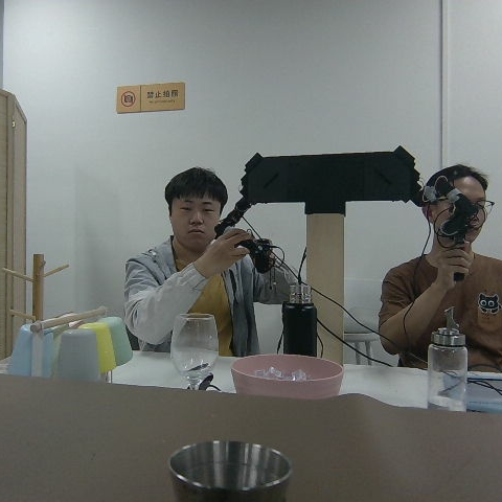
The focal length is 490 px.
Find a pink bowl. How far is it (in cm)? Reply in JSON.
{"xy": [321, 384], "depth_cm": 76.7}
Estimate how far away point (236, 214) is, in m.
1.37
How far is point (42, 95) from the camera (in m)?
2.86
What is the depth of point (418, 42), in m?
2.41
